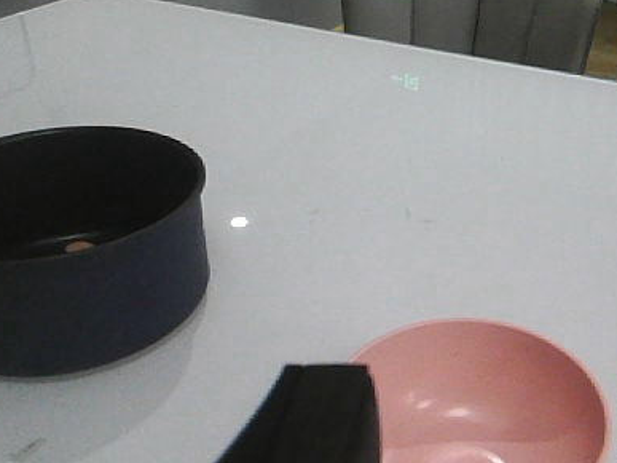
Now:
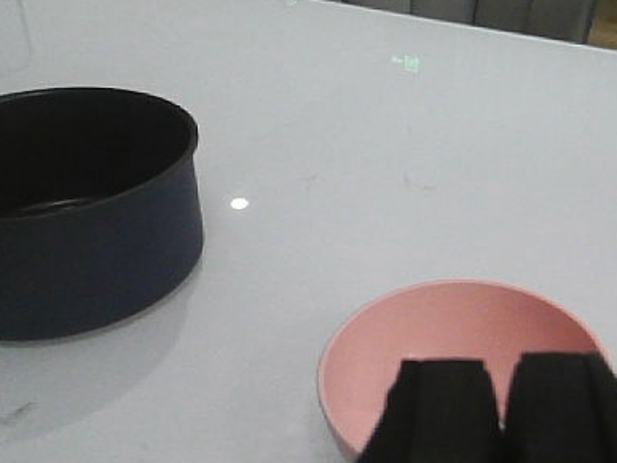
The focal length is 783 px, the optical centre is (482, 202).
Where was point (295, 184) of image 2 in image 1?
[298, 217]
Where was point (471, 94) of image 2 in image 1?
[470, 126]
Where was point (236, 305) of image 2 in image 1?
[241, 341]
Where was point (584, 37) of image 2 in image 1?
[582, 64]
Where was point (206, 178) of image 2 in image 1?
[209, 208]
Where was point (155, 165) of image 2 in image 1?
[161, 200]
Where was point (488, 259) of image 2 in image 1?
[488, 293]
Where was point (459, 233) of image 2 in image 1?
[459, 267]
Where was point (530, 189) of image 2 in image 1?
[528, 222]
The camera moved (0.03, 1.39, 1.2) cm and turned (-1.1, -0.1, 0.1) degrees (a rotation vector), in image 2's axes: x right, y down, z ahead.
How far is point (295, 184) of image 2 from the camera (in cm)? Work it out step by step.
Match in image 1: (298, 217)
Lens distortion: small
Corrected for the turn = (298, 217) rotated by (1.1, 0.1, -0.1) degrees = (299, 202)
Parallax in y = 202 - 184 = 18 px
Pixels from centre = 202 - 202 = 0 px
Depth = (focal length × move down - pixels from centre × move ahead) / parallax = (783 × 1.39 - 0 × 1.2) / 18 = (1088.37 - 0) / 18 = 1088.37 / 18 = 60.5 cm
